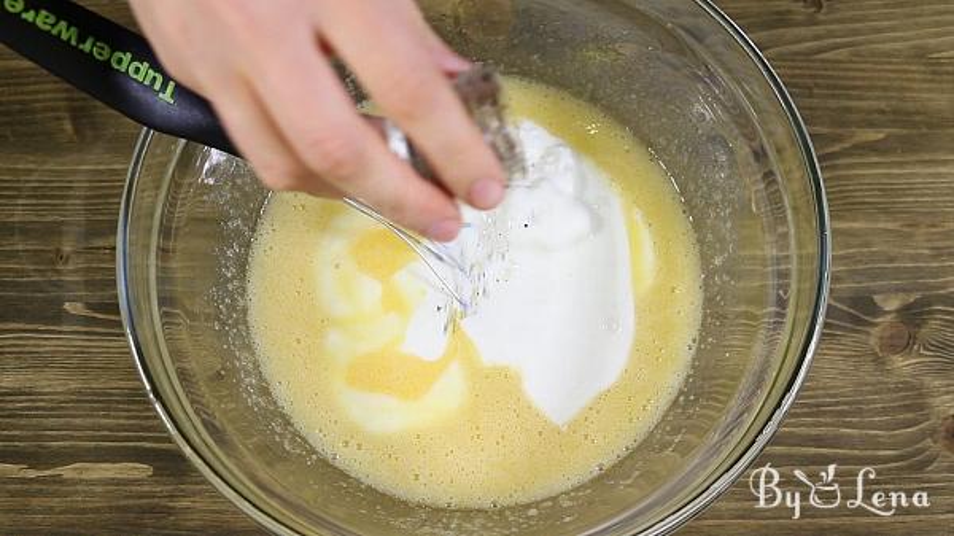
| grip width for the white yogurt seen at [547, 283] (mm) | 83 |
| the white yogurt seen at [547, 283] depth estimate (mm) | 591 |
